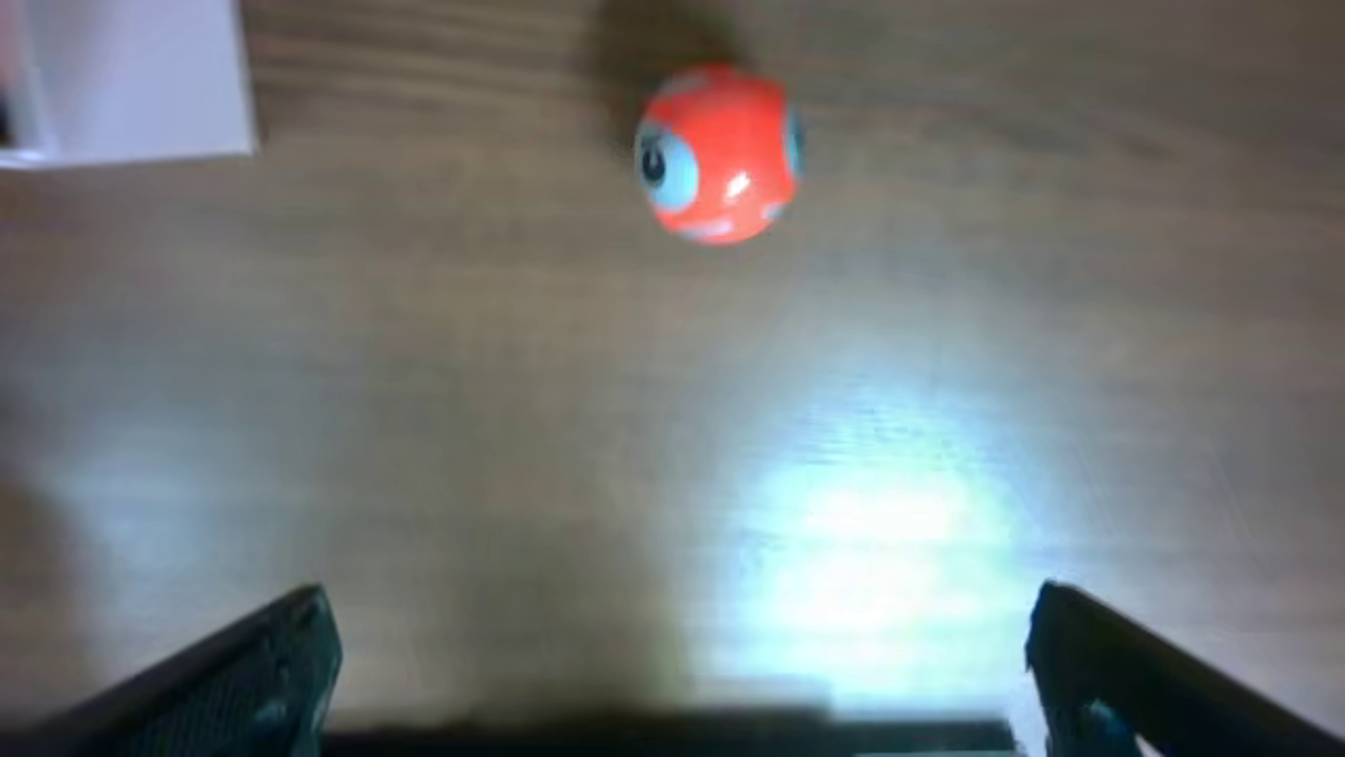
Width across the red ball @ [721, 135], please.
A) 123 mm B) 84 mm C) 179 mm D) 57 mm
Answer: D) 57 mm
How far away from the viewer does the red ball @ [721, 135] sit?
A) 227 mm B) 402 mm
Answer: A) 227 mm
